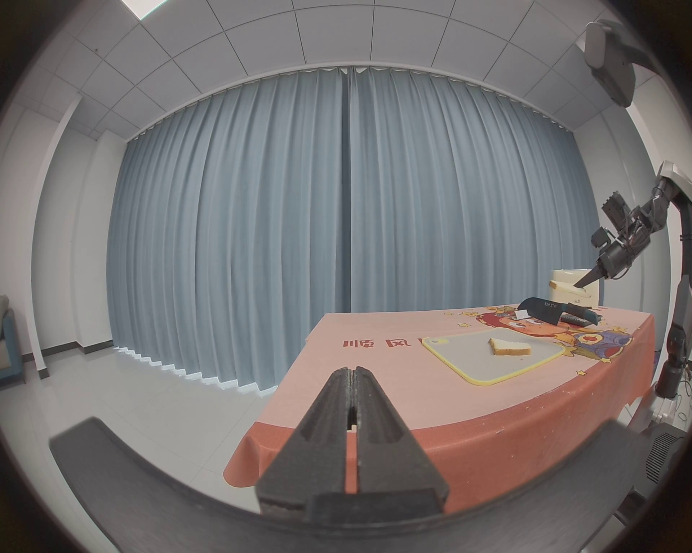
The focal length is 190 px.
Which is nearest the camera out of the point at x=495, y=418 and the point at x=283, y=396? the point at x=495, y=418
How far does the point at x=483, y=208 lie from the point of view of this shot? 1150 mm
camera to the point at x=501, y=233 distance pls 1166 mm
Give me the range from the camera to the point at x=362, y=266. 1181 mm
